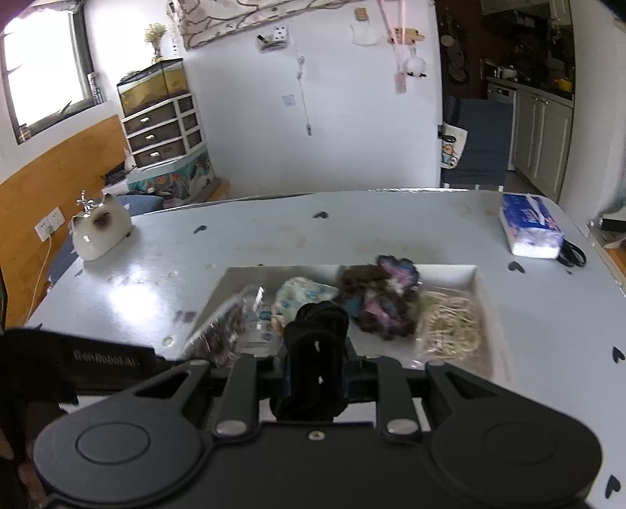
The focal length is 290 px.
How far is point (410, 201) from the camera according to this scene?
543 millimetres

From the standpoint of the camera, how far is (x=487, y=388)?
0.224 feet

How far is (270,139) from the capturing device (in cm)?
130.9

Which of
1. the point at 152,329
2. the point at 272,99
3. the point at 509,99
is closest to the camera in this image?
the point at 152,329

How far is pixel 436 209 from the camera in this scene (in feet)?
1.680

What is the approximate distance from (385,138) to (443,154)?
31.2cm

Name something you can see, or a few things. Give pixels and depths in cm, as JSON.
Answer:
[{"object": "pale blue patterned pouch", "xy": [303, 294], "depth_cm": 31.6}, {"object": "blue tissue pack", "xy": [530, 229], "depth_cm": 34.7}, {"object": "cat-shaped white ornament", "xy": [100, 231], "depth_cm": 55.5}, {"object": "white table", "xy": [157, 282], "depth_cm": 46.3}, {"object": "white tray", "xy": [483, 290], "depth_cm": 29.0}]

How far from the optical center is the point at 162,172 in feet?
3.722

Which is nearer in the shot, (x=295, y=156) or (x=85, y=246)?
(x=85, y=246)

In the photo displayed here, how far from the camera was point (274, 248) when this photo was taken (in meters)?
0.485

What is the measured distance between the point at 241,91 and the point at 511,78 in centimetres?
253.4

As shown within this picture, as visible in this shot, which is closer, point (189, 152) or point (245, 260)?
point (245, 260)

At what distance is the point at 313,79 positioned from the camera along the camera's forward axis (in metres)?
1.091

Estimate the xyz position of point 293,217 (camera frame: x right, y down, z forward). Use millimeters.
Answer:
(-51, -106, 556)

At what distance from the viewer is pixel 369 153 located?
1294 millimetres

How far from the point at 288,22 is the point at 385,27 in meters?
0.417

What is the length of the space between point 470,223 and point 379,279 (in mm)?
270

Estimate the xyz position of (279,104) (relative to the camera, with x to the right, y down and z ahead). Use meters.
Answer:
(-0.189, -0.778, 1.188)
